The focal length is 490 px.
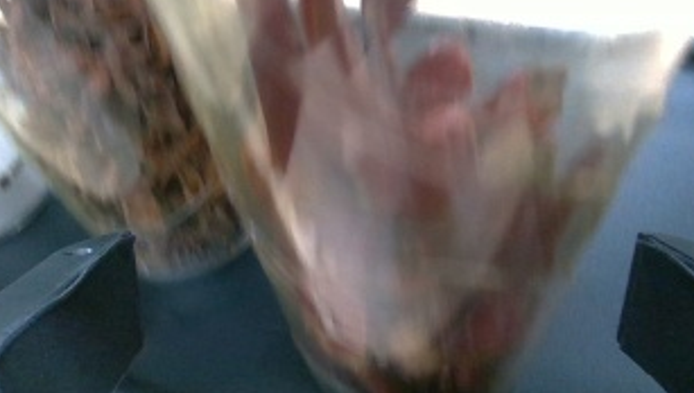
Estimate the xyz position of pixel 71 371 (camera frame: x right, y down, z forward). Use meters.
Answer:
(-0.037, 0.024, 0.065)

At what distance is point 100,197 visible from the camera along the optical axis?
13.3cm

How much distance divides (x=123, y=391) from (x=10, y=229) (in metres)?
0.086

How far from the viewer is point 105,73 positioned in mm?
117

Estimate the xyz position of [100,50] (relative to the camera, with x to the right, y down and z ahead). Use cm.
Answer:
(-5.8, -3.4, 11.6)

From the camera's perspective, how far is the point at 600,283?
147 mm

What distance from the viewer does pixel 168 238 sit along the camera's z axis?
0.146 m

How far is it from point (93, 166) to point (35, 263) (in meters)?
0.068

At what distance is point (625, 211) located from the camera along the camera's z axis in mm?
162

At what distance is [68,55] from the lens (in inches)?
4.53

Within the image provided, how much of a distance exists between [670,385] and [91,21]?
0.450 feet

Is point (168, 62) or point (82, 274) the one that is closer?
point (82, 274)

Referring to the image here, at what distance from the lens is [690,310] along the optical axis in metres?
0.075

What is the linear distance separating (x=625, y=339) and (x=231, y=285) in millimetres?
111

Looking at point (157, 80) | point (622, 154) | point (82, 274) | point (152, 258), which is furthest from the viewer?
point (622, 154)

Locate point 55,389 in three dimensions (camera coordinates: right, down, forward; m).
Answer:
(-0.038, 0.025, 0.062)

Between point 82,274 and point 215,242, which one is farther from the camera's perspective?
point 215,242

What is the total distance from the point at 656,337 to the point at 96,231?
145mm

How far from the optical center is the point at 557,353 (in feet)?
0.444

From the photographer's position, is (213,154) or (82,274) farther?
(213,154)

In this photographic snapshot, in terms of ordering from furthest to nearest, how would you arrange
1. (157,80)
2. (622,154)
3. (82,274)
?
(622,154) → (157,80) → (82,274)

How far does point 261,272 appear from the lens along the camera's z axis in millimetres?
159

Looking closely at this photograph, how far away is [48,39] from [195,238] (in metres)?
0.066
